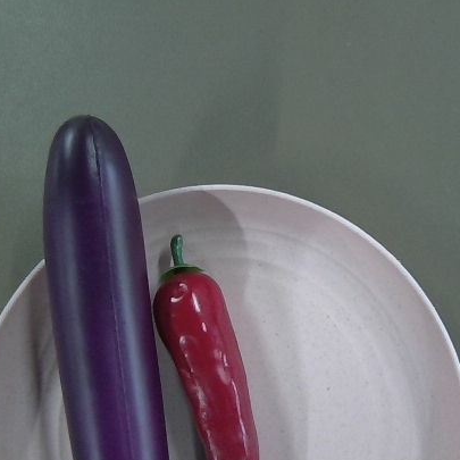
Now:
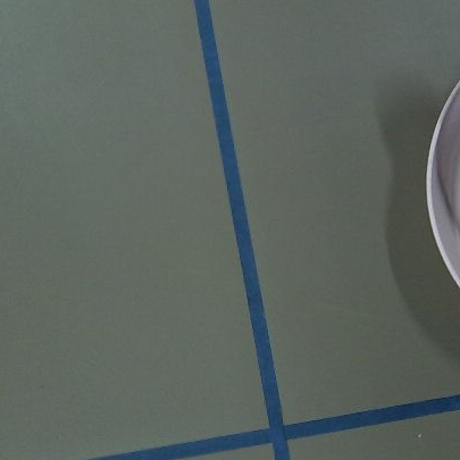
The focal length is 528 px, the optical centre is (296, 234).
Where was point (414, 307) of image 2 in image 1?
out of view
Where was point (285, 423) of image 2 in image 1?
out of view
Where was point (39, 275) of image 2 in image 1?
out of view
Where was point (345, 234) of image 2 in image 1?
out of view
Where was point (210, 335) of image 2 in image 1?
out of view
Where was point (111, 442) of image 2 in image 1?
out of view
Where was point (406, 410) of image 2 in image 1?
out of view
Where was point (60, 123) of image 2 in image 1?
out of view
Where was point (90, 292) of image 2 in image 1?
out of view
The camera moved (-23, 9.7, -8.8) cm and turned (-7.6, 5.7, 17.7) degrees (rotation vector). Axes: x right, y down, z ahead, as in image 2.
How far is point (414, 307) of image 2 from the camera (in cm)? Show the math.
In image 1: out of view, so can't triangulate
Estimated depth ≈ 35.5 cm
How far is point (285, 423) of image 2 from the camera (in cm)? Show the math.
In image 1: out of view, so can't triangulate
Estimated depth ≈ 35.2 cm
